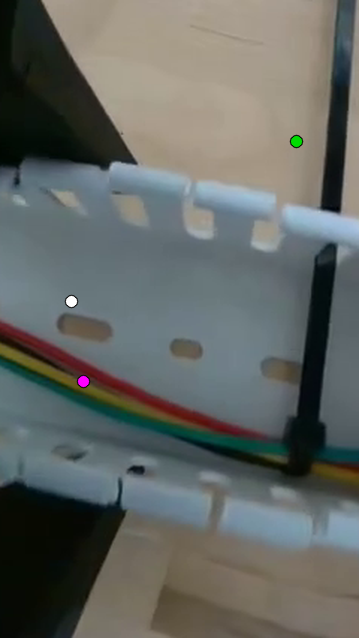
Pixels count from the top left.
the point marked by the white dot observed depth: 0.109 m
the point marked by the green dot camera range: 0.121 m
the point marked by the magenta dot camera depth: 0.106 m
